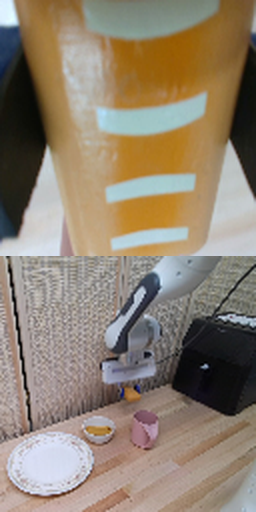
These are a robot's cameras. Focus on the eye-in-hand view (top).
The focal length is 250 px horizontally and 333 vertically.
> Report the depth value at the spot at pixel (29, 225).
I'd say 28.1cm.
